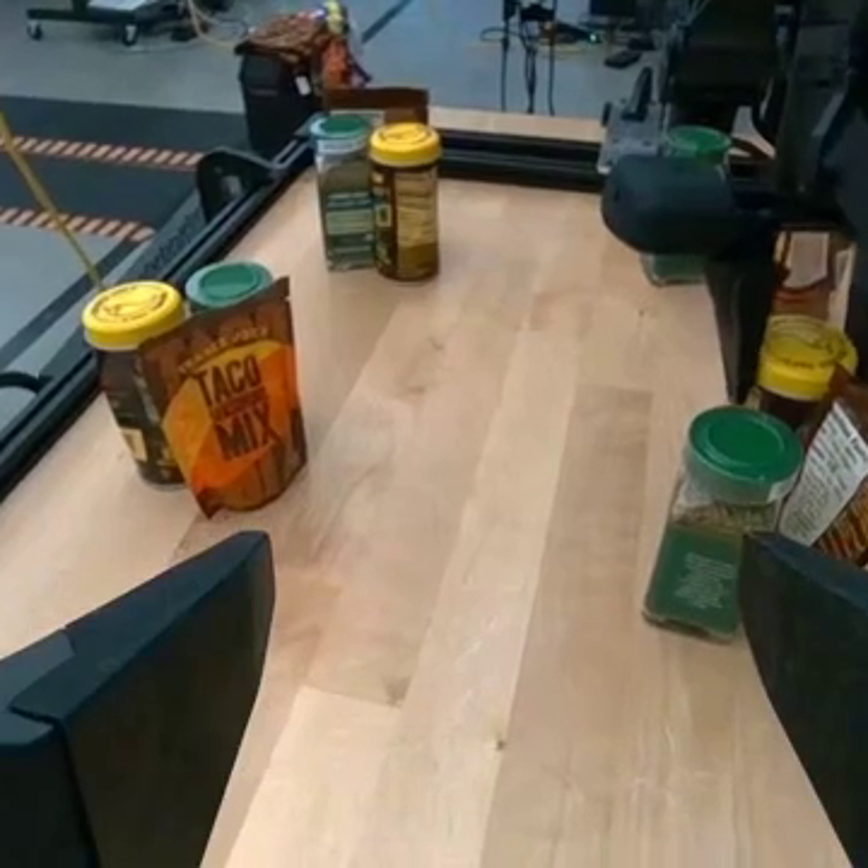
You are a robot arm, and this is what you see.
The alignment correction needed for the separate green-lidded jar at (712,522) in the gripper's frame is 10cm right and 8cm down.
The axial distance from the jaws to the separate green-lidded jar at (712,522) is 19cm.
